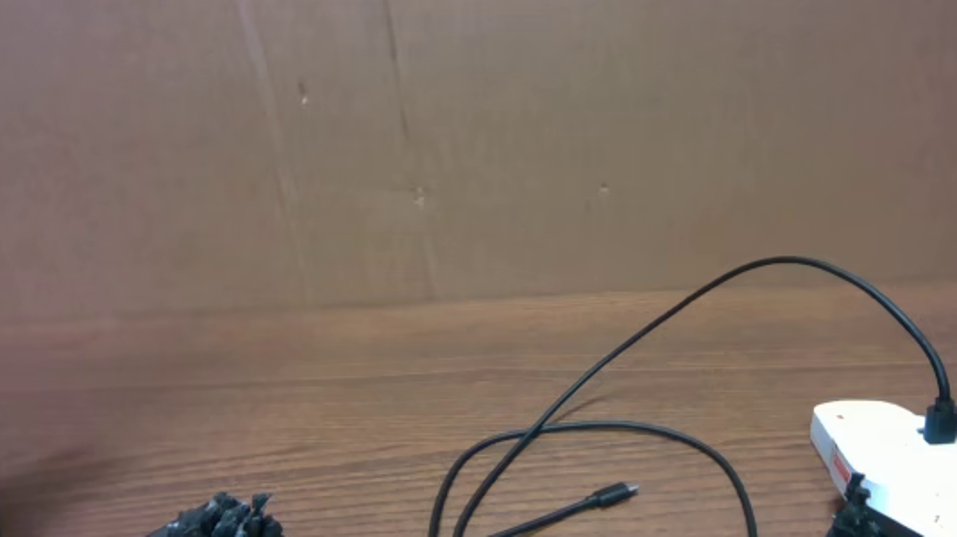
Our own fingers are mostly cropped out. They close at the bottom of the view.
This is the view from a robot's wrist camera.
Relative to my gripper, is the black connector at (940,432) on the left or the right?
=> Right, as far as I can tell.
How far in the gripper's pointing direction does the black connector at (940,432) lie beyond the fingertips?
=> 0.165 meters more.
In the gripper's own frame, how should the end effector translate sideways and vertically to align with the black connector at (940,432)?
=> Shift 0.193 meters to the right and 0.099 meters down.
